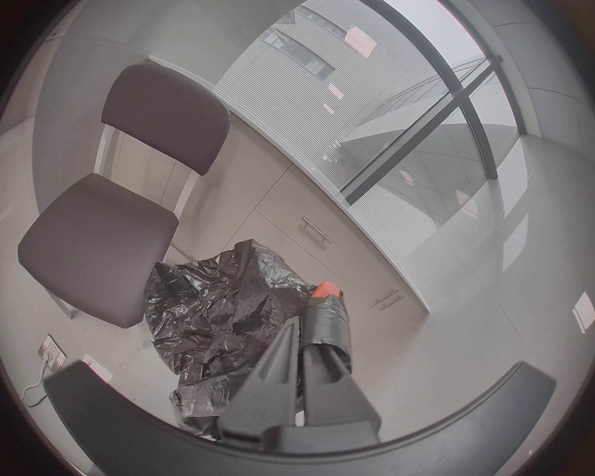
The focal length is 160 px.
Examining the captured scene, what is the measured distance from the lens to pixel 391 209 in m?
1.02

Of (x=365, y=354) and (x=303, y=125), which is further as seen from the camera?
(x=365, y=354)

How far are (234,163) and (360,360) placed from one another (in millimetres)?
1488

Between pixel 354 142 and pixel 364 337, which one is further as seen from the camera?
pixel 364 337

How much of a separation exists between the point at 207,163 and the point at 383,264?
779 mm

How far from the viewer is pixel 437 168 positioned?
0.83m

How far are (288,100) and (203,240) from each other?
2.924ft

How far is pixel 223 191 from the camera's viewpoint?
563 millimetres

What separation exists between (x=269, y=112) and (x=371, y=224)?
0.99 m

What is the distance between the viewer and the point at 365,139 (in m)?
0.83

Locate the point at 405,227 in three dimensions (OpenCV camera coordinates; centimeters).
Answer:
(82.0, -7.5, 106.1)

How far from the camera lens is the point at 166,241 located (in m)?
0.38

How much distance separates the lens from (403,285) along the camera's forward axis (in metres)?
0.73

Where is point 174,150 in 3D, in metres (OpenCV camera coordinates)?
(-0.323, -0.232, 0.326)

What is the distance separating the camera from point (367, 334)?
3.264 feet

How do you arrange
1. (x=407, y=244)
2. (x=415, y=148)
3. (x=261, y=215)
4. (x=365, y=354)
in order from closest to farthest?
(x=261, y=215)
(x=415, y=148)
(x=365, y=354)
(x=407, y=244)

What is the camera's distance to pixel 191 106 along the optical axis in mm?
278

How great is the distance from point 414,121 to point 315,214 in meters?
0.94

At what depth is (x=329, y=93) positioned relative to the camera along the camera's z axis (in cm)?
71.4

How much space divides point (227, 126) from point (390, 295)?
101.9cm

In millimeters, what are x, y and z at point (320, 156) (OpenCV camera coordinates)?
(146, -495, 906)

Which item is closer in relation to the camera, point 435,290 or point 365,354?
point 435,290

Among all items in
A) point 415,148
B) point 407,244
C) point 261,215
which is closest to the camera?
point 261,215
